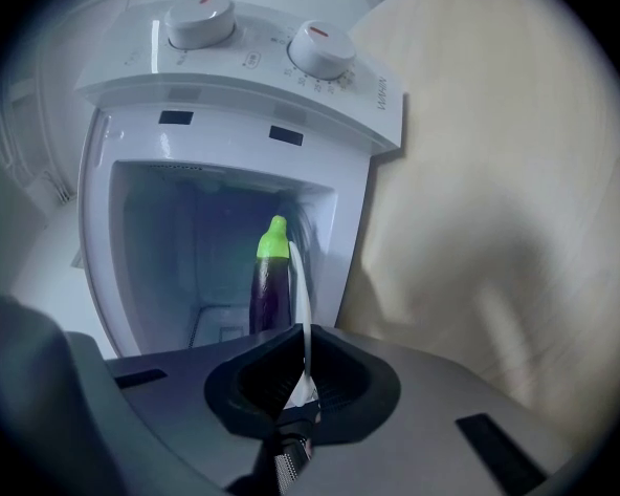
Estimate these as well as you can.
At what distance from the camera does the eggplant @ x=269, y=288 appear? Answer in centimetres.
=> About 13.2 cm.
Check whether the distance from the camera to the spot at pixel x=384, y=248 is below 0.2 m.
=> Yes
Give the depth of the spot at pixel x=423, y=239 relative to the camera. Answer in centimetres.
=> The depth is 10.7 cm.
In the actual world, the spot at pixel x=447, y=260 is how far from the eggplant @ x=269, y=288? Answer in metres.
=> I get 0.139 m.
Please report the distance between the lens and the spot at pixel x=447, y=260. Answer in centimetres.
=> 9.0 cm, roughly.
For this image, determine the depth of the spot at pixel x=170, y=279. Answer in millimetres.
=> Roughly 219 mm.
